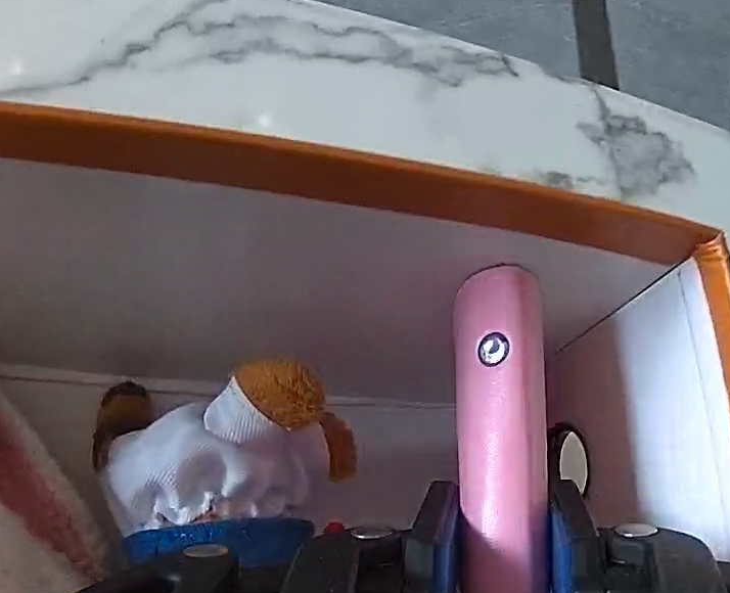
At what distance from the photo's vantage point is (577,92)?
301 millimetres

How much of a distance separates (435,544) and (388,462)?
95mm

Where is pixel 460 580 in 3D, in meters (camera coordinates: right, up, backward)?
(0.016, -0.049, -0.126)

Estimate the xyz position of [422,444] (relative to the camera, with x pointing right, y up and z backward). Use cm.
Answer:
(1.5, -4.1, -20.7)

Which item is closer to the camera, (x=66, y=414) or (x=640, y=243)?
(x=640, y=243)

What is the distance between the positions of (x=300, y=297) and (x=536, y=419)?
0.168 ft

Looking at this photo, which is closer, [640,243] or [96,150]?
[96,150]

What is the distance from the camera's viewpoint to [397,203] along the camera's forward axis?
121 mm

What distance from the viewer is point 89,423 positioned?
7.18 inches

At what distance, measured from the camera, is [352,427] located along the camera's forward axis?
20.2cm

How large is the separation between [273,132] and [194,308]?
0.353 ft

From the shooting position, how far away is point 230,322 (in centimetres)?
16.1

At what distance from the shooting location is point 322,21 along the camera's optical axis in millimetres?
275

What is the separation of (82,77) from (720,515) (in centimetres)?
22.3

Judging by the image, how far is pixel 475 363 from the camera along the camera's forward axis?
13.9cm

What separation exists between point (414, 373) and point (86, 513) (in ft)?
0.283

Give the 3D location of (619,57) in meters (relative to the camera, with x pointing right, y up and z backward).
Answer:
(0.330, 0.323, -0.946)

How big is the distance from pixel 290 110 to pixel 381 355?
110mm

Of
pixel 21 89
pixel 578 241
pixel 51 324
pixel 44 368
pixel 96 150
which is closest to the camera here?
pixel 96 150

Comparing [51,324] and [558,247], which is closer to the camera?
[558,247]

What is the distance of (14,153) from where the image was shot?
104 mm

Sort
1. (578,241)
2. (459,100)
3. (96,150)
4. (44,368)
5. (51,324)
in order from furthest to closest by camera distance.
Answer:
(459,100) → (44,368) → (51,324) → (578,241) → (96,150)

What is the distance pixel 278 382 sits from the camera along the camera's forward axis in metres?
0.151
